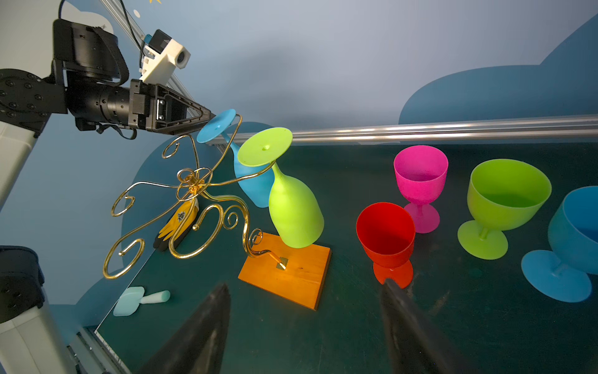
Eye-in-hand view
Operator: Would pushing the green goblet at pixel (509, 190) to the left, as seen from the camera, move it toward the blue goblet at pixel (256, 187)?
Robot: Yes.
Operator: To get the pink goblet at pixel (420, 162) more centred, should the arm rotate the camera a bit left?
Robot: No.
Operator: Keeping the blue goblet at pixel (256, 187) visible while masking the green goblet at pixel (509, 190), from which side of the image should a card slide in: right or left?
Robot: Right.
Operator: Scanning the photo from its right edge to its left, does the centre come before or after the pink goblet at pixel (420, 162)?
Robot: After.
